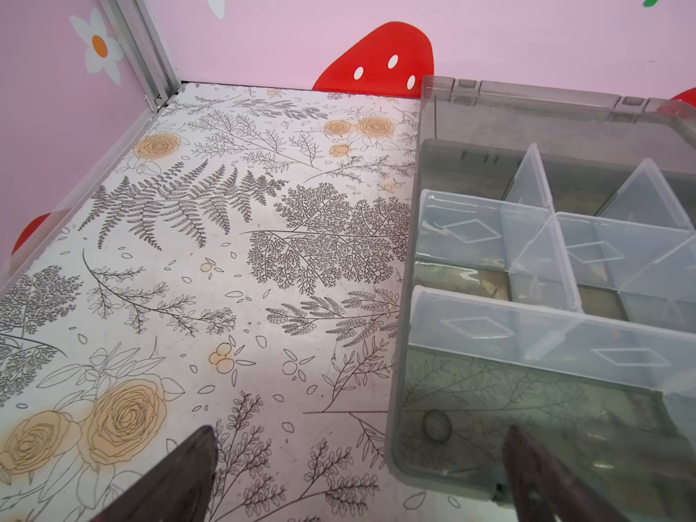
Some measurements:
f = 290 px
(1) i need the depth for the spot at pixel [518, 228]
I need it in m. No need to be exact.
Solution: 0.17 meters
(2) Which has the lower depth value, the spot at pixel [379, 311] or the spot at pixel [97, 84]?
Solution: The spot at pixel [379, 311]
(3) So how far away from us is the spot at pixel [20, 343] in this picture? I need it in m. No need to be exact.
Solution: 0.18 meters
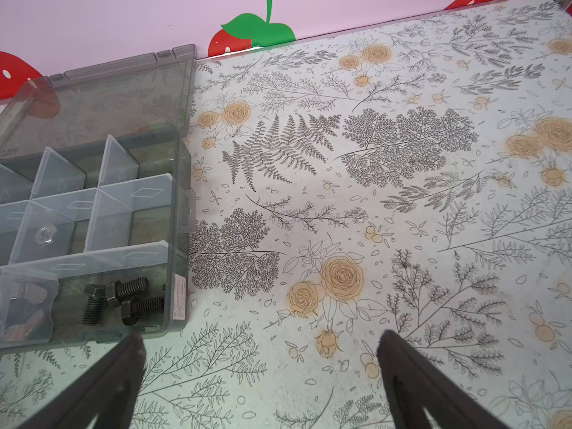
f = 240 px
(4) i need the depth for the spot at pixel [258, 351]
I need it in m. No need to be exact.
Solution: 0.21 meters
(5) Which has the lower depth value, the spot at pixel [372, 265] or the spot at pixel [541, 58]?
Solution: The spot at pixel [372, 265]
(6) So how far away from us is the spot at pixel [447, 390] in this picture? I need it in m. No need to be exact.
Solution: 0.07 meters
